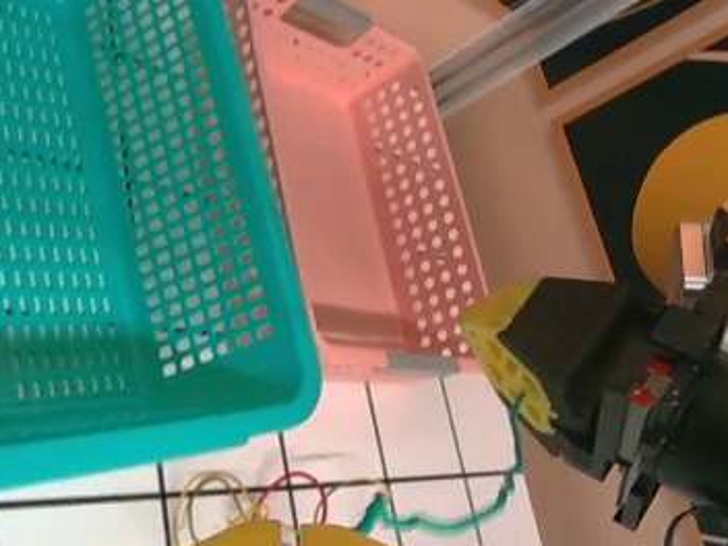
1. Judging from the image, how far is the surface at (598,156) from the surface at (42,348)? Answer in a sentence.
It comes to 575 mm.
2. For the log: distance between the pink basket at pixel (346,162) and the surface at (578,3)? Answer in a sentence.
The distance is about 299 mm.
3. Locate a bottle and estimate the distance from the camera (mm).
I can't tell, because I don't see any bottle.
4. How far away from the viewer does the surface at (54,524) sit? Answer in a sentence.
The surface at (54,524) sits about 394 mm away.
